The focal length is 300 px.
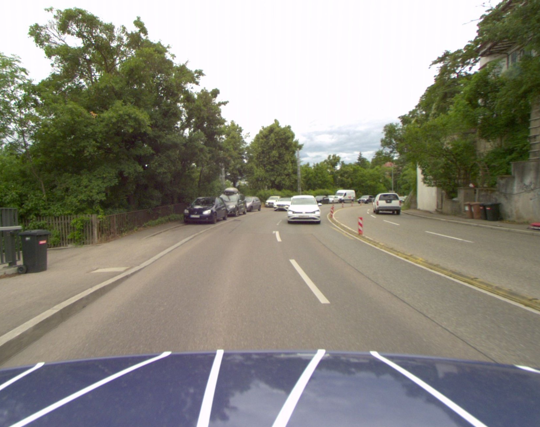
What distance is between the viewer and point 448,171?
22.1 m

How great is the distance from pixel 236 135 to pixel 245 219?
17.4 m

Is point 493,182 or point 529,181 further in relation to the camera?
point 493,182

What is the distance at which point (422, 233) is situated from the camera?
14433 mm

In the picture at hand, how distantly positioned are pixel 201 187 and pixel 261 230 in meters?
9.07

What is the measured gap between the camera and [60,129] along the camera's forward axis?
9349mm

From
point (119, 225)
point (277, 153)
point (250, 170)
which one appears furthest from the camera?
point (277, 153)

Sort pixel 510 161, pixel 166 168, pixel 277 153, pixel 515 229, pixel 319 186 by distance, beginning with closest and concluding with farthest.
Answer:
pixel 166 168 → pixel 515 229 → pixel 510 161 → pixel 277 153 → pixel 319 186

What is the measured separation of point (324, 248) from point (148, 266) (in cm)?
556

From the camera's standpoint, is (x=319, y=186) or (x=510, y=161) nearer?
(x=510, y=161)

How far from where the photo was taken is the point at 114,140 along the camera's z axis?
35.0 feet

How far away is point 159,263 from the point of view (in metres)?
7.31

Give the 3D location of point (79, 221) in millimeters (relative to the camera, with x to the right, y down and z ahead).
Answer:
(-6581, 280, 9354)

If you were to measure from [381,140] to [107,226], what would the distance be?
20.8 metres

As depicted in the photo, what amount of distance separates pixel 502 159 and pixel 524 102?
3.89 meters

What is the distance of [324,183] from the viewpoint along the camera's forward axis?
70358 mm

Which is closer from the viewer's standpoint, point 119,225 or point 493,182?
point 119,225

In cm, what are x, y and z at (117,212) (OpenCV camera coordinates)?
(-640, -1, 1160)

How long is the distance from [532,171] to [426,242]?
7170 mm

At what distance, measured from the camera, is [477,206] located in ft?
60.1

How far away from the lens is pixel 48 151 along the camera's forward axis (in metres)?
8.96

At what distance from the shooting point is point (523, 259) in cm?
896

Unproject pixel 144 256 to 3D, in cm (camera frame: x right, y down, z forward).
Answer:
(-360, 122, 805)
